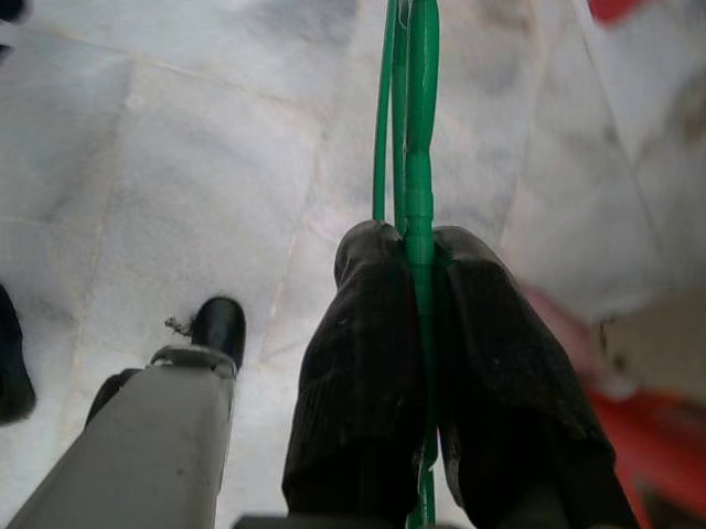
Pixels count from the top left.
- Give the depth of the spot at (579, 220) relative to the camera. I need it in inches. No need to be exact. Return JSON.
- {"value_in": 31}
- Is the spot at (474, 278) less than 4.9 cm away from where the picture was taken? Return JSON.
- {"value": false}
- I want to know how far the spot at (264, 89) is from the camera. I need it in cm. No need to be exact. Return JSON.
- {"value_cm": 62}
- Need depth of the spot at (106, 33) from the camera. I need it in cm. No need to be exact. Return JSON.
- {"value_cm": 58}
